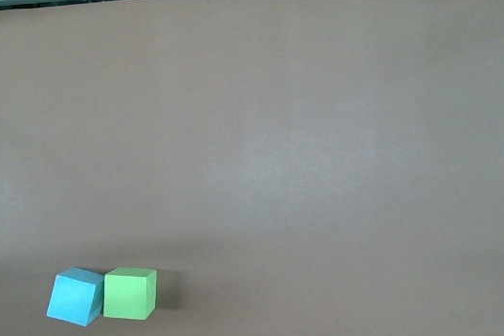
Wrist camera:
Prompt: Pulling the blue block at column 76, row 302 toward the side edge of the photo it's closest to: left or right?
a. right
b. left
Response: b

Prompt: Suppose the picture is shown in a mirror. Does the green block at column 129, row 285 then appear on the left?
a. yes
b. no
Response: b

